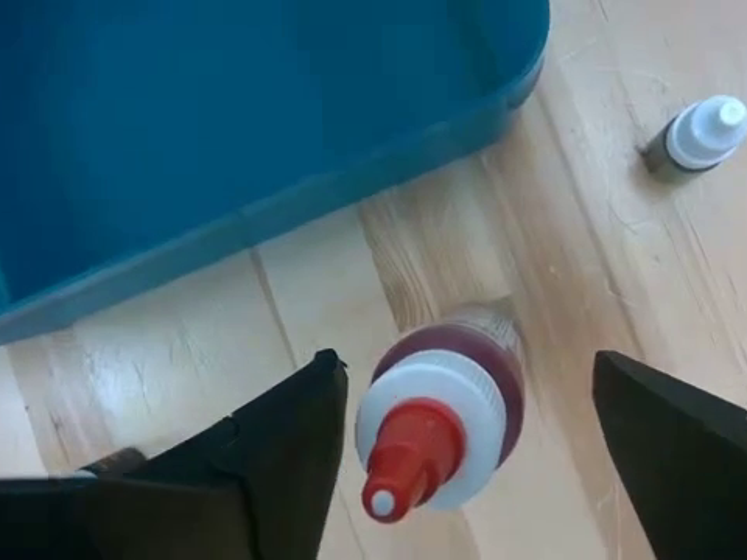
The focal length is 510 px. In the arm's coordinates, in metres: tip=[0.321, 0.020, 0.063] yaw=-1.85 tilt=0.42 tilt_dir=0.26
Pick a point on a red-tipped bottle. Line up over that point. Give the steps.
Red-tipped bottle: pixel (438, 413)
Where the gripper would land: (473, 368)
Error right in the picture ≈ -0.002 m
Error up in the picture ≈ -0.003 m
Picture right, in the arm's axes = (cos(yaw), sin(yaw)) = (cos(-1.85), sin(-1.85)) = (-0.276, -0.961)
Picture up, in the arm's axes = (-sin(yaw), cos(yaw)) = (0.961, -0.276)
Move = error right × picture right + error up × picture up = -0.002 × (-0.276, -0.961) + (-0.003) × (0.961, -0.276) = (-0.002, 0.003) m
Target = tip + move = (0.321, 0.020) + (-0.002, 0.003) = (0.319, 0.023) m
Distance to move = √((-0.002)² + 0.003²) = 0.004 m
Already lined up (within 0.02 m)? 0.004 < 0.02, so yes
